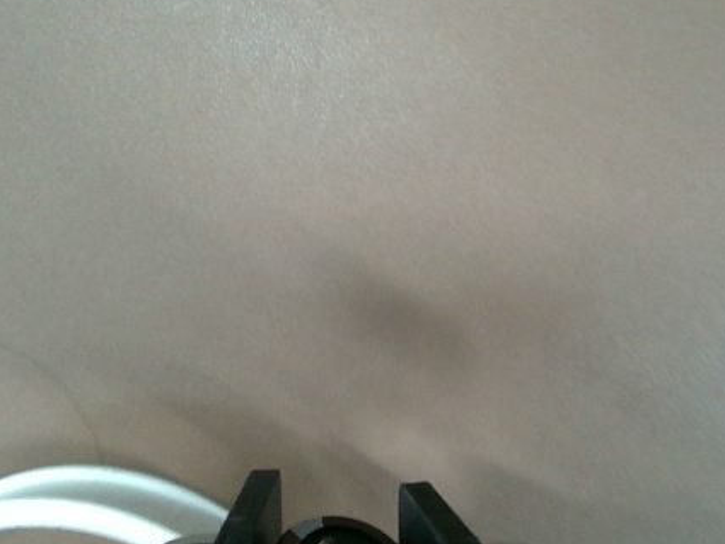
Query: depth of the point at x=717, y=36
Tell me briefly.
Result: In camera coordinates, the point at x=717, y=36 has a depth of 0.162 metres.
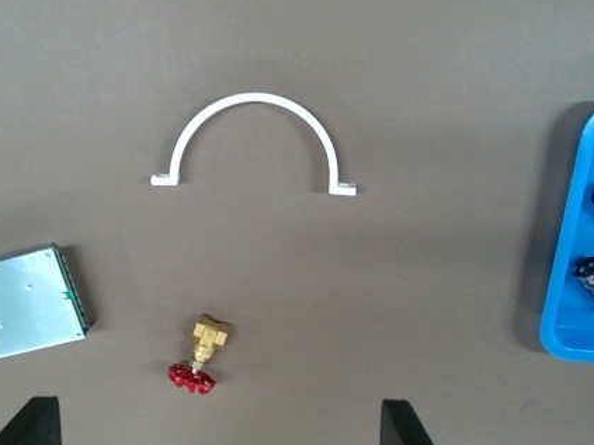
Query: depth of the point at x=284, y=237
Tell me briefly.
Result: In camera coordinates, the point at x=284, y=237 has a depth of 0.561 metres.
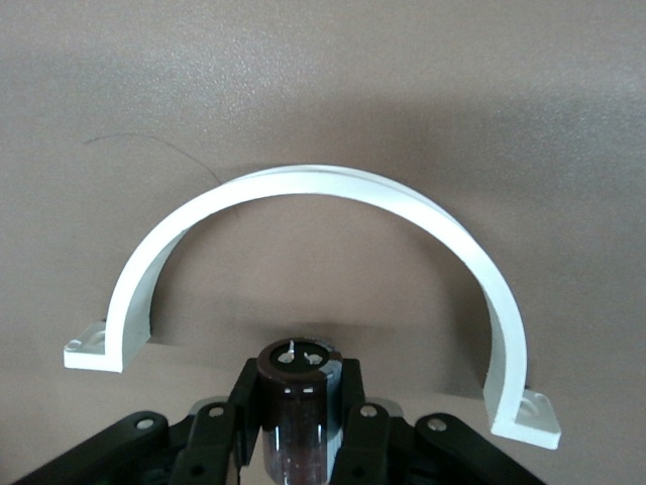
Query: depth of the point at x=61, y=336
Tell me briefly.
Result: In camera coordinates, the point at x=61, y=336 has a depth of 0.182 metres.
